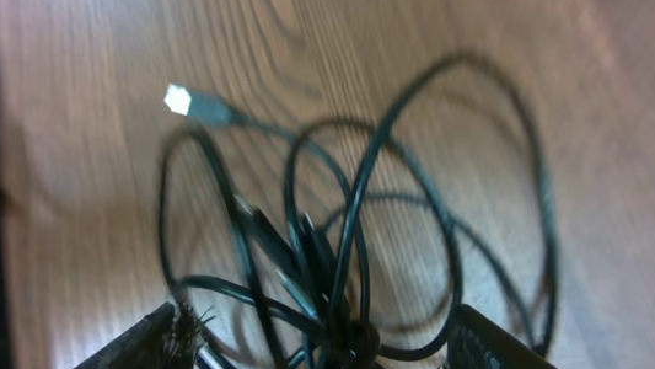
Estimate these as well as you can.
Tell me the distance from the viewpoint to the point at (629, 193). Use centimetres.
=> about 20.2 cm
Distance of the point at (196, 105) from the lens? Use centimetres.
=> about 23.7 cm
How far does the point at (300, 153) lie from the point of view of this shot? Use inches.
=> about 8.8 in
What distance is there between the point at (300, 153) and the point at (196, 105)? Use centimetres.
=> about 7.1 cm
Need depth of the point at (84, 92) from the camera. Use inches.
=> about 9.7 in
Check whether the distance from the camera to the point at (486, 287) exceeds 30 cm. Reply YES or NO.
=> NO
